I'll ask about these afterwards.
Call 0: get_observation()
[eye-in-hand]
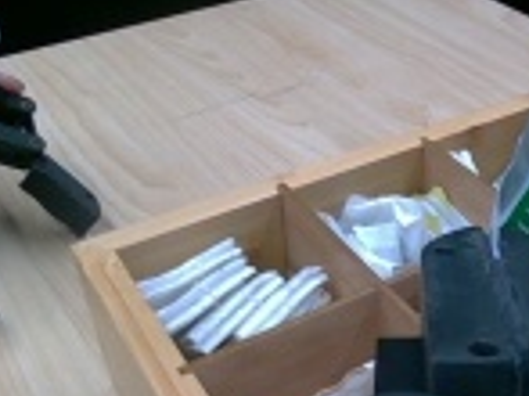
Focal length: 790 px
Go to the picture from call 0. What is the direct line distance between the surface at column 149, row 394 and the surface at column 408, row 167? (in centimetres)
14.4

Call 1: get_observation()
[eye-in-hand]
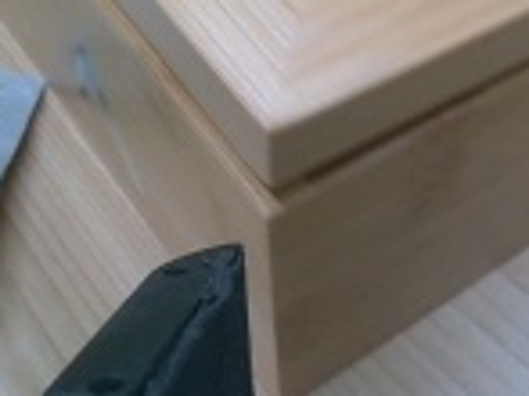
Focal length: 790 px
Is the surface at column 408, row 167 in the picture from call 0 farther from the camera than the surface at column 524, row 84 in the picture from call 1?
Yes.

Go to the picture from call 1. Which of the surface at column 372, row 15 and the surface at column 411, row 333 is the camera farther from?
surface at column 411, row 333

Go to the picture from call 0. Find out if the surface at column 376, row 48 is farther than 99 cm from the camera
No.

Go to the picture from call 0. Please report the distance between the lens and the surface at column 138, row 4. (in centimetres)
129.3

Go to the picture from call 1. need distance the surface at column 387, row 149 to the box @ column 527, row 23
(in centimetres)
2.6

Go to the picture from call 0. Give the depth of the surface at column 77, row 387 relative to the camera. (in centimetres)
34.1

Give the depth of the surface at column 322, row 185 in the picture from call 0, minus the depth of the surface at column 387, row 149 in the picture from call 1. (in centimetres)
21.4

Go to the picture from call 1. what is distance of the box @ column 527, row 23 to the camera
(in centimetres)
10.3

